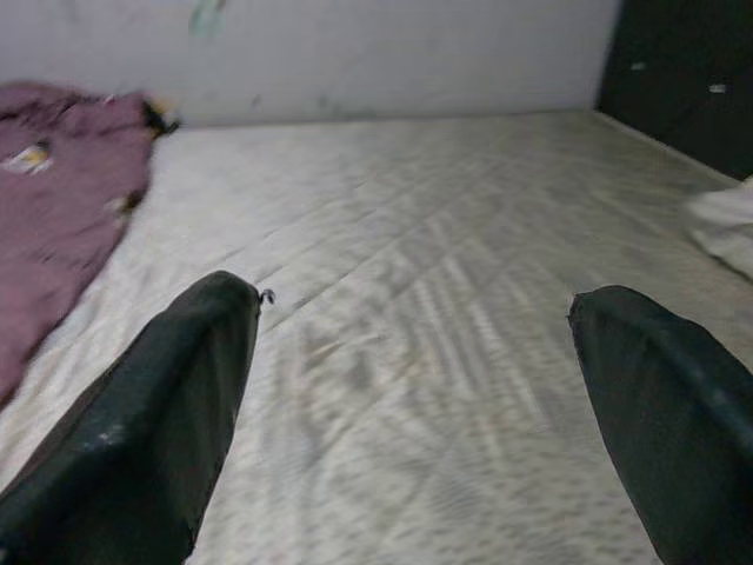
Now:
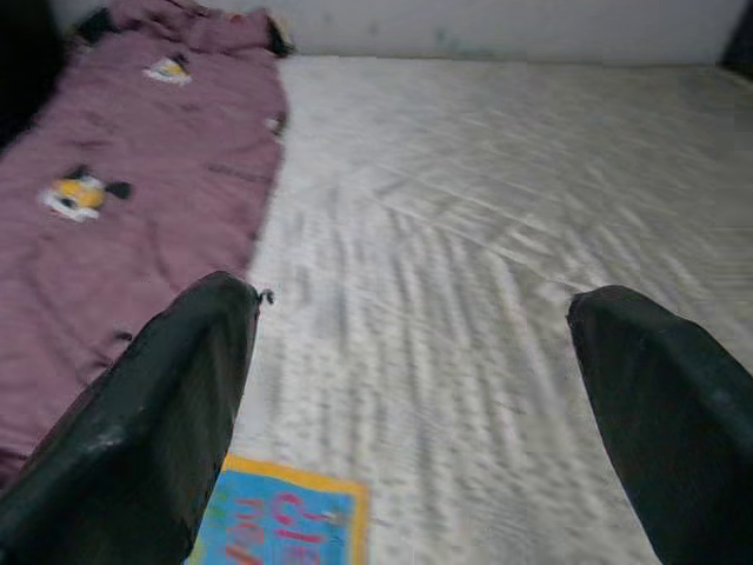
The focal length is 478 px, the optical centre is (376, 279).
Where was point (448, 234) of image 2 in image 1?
hidden
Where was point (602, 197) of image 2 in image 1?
[432, 251]
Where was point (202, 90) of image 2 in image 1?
[58, 175]
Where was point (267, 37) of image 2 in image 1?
[140, 116]
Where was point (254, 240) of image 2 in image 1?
[47, 328]
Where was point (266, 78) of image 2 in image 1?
[130, 157]
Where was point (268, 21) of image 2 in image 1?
[143, 102]
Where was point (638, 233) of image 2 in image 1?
[453, 287]
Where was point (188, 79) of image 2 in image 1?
[47, 165]
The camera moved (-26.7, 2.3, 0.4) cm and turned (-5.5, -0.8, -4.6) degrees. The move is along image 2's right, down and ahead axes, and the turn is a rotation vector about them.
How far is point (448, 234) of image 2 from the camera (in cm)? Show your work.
Match in image 1: hidden, so can't triangulate
Depth by eye ≈ 68.6 cm
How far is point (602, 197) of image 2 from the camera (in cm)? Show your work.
Match in image 1: (432, 251)
Lens distortion: small
Without the rotation = (432, 251) rotated by (5.5, 0.8, 4.6) degrees = (443, 209)
Disparity in x = 443 − 602 = -159 px
Pixels from centre = 443 − 376 = 67 px
Depth = (focal length × move right − pixels from centre × move ahead) ÷ disparity = (478 × (-26.7) − 67 × 0.4) ÷ (-159) = (-12762.6 − 26.8) ÷ (-159) = -12789.4 ÷ (-159) = 80.4 cm
